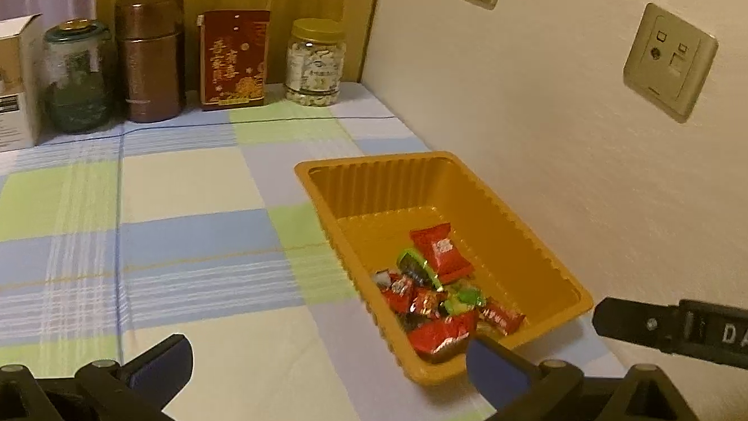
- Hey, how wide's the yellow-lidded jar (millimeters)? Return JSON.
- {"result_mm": 95}
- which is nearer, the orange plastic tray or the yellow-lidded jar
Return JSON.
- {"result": "orange plastic tray"}
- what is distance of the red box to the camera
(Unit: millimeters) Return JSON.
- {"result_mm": 601}
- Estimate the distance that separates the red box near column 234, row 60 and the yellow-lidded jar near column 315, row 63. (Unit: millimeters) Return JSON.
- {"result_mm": 132}
